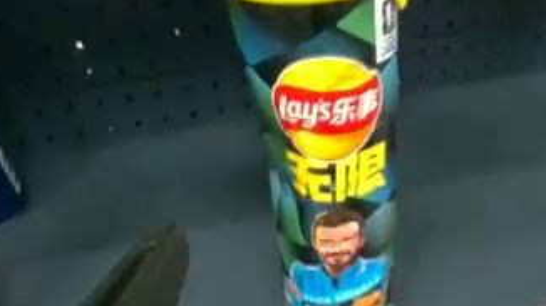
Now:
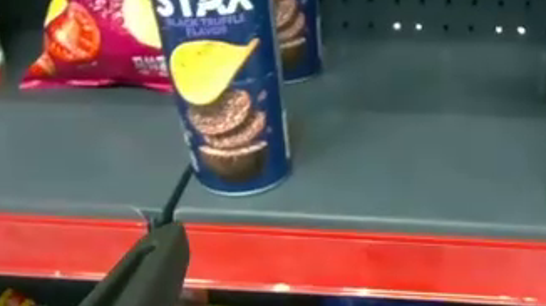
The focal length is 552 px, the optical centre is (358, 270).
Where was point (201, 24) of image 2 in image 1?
out of view
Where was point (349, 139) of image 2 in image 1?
[62, 299]
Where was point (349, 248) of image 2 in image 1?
out of view
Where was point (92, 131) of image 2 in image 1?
out of view
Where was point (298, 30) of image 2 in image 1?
out of view
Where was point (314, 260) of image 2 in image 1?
out of view
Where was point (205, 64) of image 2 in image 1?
out of view
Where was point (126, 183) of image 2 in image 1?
out of view
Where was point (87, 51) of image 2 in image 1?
out of view
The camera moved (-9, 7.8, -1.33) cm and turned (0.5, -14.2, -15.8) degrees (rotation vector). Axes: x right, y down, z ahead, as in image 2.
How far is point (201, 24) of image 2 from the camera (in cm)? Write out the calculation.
In image 1: out of view, so can't triangulate
Depth ≈ 28.2 cm
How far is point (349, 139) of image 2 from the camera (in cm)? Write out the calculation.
In image 1: (62, 299)
Lens distortion: small
Without the rotation = (62, 299) rotated by (-0.5, 14.2, 15.8) degrees = (221, 244)
Parallax in x = 221 - 349 = -128 px
Pixels from centre = 221 - 358 = -137 px
Depth = (focal length · move right - pixels from centre · move ahead) / parallax = (552 · (-9) - (-137) · (-1.33)) / (-128) = (-4968 - 182.21) / (-128) = -5150.21 / (-128) = 40.2 cm
